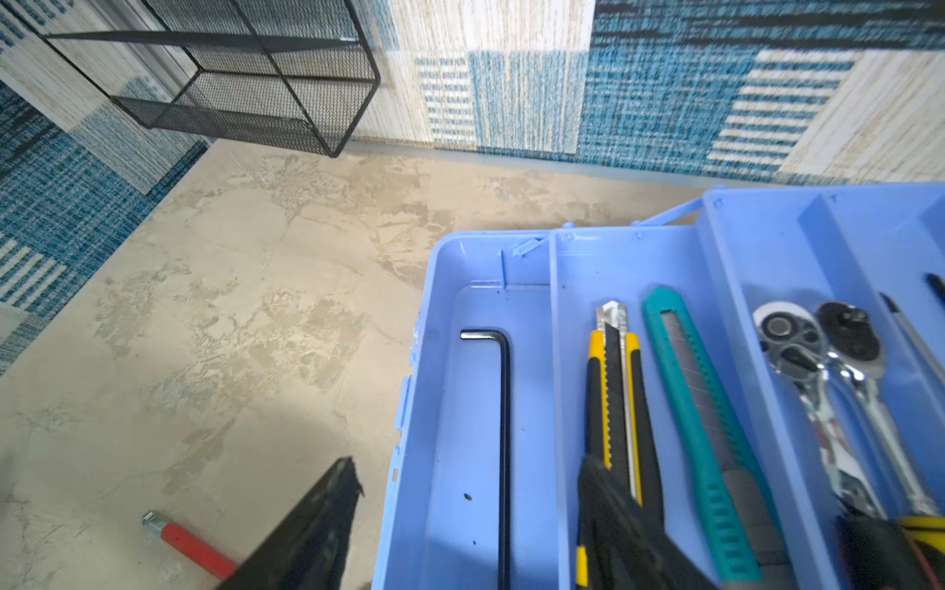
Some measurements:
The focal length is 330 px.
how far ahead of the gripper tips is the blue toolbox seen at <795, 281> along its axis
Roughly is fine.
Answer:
0.10 m.
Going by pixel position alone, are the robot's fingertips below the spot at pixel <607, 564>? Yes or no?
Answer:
No.
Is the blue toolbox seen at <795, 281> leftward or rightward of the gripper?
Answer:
Right.
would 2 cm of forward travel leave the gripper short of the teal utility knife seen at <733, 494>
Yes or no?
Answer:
Yes.
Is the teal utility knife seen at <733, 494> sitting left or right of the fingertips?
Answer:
Right.
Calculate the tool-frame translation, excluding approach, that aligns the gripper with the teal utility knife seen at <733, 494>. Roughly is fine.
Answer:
0.13 m to the right; 0.06 m down.
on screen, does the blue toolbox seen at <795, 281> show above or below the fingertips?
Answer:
Above.
